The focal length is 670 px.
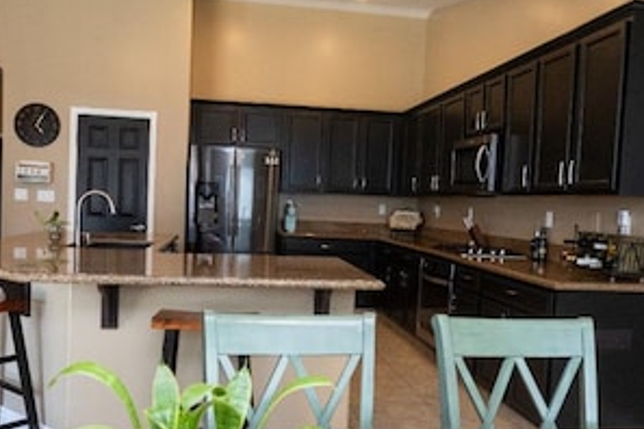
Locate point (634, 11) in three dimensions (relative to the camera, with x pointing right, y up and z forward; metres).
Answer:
(1.57, 1.02, 3.42)

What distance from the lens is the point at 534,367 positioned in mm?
3685

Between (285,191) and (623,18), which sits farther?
(285,191)

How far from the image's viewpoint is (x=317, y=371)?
322 cm

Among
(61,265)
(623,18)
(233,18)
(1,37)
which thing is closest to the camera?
(61,265)

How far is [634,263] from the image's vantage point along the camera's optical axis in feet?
12.3

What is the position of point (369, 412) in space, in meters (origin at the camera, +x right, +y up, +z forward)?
(0.11, -0.47, 1.56)

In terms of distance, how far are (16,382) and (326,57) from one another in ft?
14.9

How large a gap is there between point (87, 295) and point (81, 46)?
3.41 metres

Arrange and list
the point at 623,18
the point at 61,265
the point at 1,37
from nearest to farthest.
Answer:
1. the point at 61,265
2. the point at 623,18
3. the point at 1,37

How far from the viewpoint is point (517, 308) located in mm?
3731

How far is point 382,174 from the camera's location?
6805mm

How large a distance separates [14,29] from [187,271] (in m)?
3.85

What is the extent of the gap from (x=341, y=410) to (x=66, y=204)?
138 inches

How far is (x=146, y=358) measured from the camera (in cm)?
310

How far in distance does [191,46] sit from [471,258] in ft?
11.5

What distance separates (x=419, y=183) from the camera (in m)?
6.47

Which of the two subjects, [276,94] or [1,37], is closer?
[1,37]

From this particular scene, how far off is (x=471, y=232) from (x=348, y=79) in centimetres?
219

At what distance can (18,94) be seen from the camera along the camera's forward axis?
5671mm

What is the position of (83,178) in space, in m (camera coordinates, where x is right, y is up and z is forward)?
(-2.06, 0.30, 5.79)

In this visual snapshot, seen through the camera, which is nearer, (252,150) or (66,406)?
(66,406)

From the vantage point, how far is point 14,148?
563 centimetres
